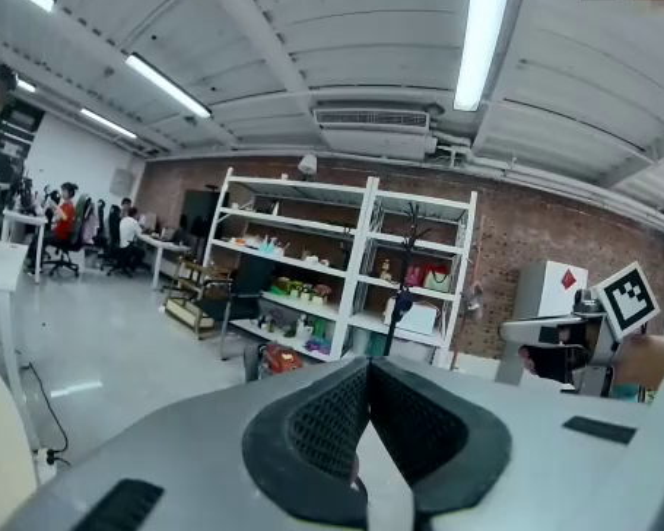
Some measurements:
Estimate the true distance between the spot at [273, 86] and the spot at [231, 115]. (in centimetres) 126.9 centimetres
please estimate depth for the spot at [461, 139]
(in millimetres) 1982 millimetres
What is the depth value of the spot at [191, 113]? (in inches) 106.1 inches
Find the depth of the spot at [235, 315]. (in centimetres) 203.6 centimetres
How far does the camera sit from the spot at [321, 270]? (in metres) 2.253 metres
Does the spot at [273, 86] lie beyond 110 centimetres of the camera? Yes
